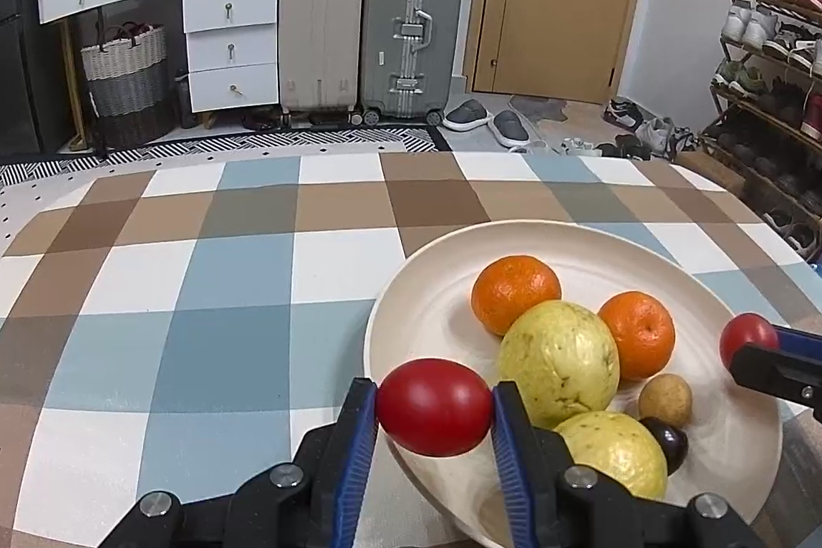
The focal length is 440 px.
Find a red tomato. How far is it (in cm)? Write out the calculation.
Pixel: (434, 420)
Endpoints: (434, 358), (434, 457)
Apparent span = 457 − 358 = 99 px
Physical span ≈ 2.7 cm
Distance = focal length × physical span ÷ apparent span = 440 × 2.7 ÷ 99 = 12.0 cm
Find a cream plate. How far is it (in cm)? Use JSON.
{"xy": [590, 239], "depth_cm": 28.4}
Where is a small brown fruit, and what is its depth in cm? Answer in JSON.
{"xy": [665, 400], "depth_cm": 18.1}
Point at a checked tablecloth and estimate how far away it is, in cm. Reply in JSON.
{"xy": [196, 331], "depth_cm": 22.2}
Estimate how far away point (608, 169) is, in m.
0.449
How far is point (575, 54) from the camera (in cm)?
218.6
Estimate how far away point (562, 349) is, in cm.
16.9
